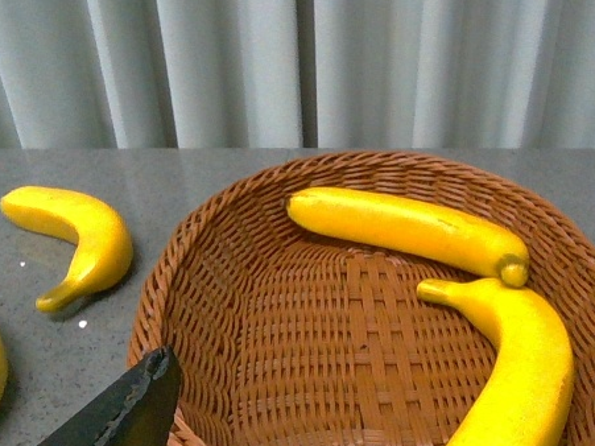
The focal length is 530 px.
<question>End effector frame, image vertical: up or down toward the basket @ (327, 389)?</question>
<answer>down</answer>
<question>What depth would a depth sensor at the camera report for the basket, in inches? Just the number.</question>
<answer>11.4</answer>
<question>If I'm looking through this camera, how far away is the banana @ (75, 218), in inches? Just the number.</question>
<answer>16.2</answer>
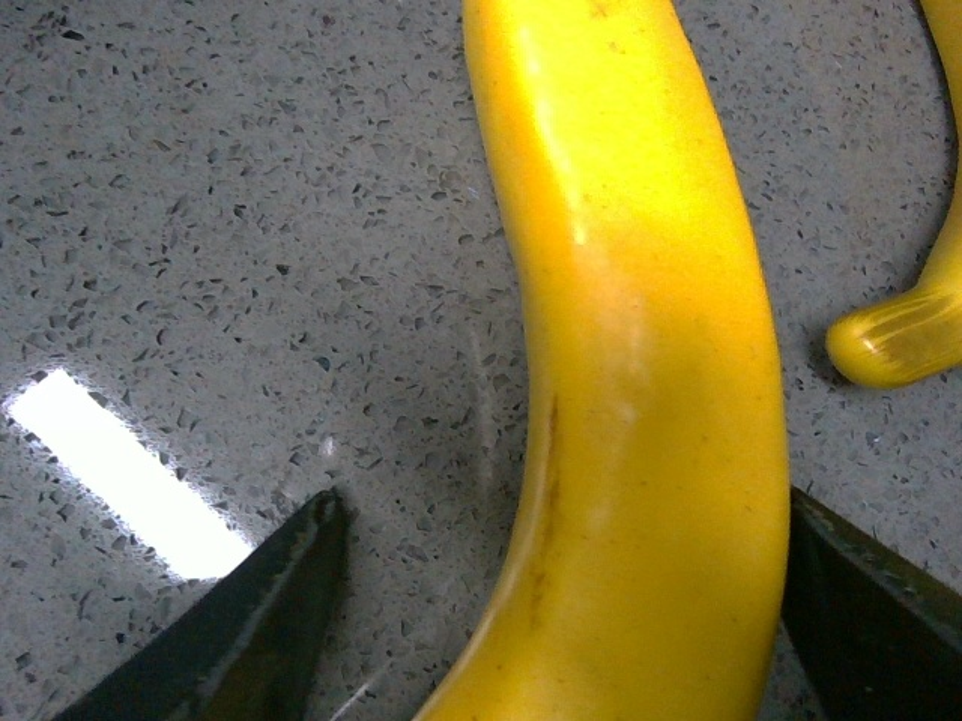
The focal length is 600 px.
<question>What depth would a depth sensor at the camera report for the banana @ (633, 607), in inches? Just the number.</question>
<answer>3.0</answer>
